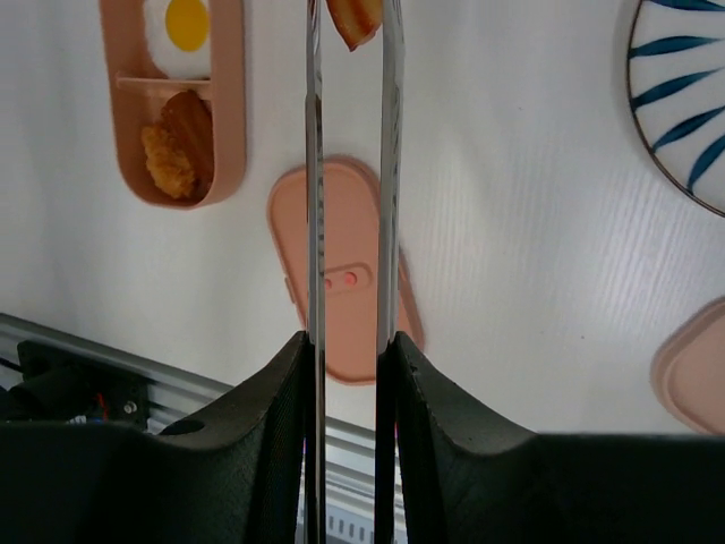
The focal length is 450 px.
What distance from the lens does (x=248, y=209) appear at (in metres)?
0.379

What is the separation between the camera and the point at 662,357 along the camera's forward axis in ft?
0.963

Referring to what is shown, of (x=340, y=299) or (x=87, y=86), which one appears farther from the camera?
(x=87, y=86)

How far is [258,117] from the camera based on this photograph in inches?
13.89

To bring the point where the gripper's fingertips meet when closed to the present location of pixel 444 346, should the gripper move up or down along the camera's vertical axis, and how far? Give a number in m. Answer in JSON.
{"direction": "down", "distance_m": 0.035}

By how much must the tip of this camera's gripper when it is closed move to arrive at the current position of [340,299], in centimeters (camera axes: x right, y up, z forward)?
(-1.4, 0.1, 21.5)

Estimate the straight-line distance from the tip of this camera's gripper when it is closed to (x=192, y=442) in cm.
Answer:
9.1

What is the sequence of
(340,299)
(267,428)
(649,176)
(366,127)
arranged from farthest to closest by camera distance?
(340,299) > (366,127) > (649,176) > (267,428)

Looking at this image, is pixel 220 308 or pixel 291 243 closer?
pixel 291 243

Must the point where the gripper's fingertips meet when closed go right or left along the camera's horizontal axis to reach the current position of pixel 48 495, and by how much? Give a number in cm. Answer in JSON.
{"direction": "left", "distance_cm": 1.8}

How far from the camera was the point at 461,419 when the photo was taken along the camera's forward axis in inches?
3.05

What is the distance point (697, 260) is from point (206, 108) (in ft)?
1.207

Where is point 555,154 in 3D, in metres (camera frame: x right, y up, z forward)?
(0.125, 0.078, 0.285)

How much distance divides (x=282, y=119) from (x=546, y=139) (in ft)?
0.638

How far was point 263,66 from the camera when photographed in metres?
0.339

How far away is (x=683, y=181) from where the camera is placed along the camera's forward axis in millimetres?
258

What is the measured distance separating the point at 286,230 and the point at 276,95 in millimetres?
105

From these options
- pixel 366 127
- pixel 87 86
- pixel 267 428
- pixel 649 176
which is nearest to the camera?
pixel 267 428

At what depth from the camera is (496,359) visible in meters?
0.339

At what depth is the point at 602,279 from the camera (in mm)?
296

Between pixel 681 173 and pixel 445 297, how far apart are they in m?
0.167

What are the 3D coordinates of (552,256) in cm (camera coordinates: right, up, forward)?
(13.0, 1.3, 30.3)

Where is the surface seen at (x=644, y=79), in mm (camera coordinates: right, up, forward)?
(161, 112, 250)

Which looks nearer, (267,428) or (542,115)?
(267,428)

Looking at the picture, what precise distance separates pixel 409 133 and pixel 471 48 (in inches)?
2.61

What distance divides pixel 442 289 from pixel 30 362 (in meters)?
0.526

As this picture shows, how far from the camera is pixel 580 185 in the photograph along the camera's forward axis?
0.285 meters
